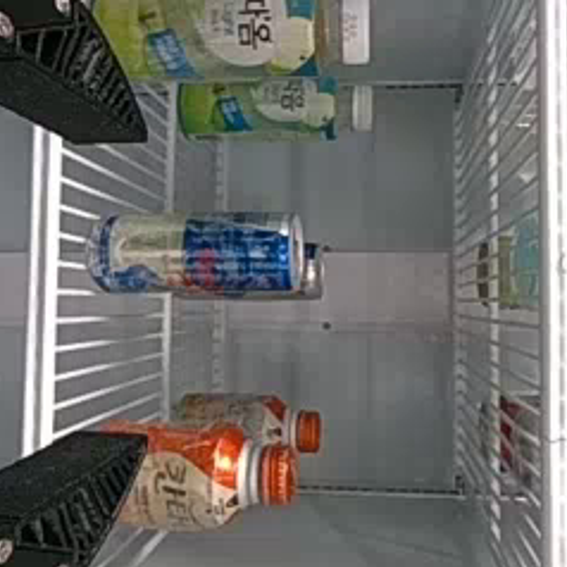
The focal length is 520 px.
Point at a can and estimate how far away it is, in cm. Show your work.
Location: (201, 253)
Endpoints: (195, 213), (195, 291)
Apparent size = 291 − 213 = 78 px
True size ≈ 5.1 cm
Depth = focal length × true size ÷ apparent size = 520 × 5.1 ÷ 78 = 34.0 cm
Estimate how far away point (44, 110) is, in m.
0.142
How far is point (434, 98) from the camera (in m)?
0.604
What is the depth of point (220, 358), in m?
0.620
